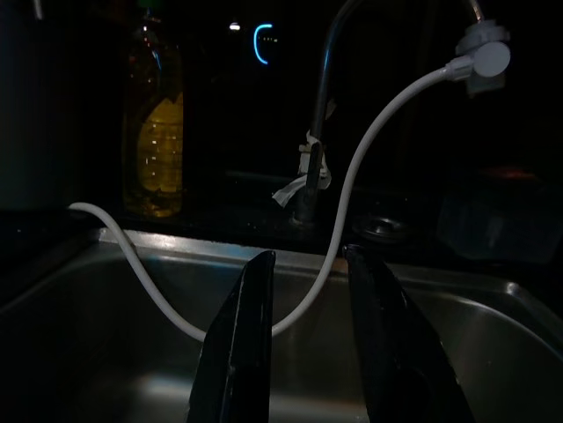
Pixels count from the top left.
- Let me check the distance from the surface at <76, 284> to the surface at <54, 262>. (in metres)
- 0.03 metres
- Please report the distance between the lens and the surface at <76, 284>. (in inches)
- 14 inches
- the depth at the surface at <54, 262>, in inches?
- 14 inches
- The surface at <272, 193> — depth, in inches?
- 20 inches
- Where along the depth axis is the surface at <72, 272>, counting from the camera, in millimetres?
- 366 millimetres
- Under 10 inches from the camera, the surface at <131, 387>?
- No
